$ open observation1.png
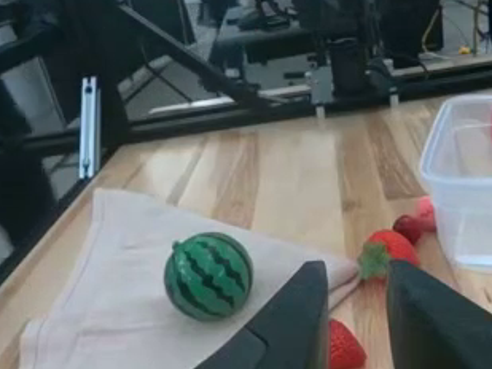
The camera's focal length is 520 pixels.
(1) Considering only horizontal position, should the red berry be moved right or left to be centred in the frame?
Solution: Left
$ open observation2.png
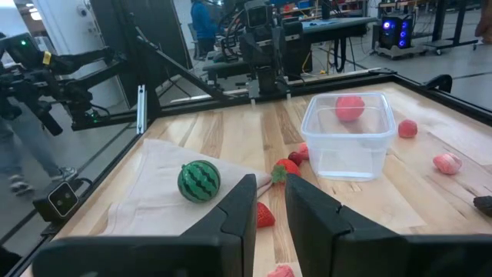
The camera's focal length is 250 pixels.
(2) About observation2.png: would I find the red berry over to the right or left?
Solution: Right
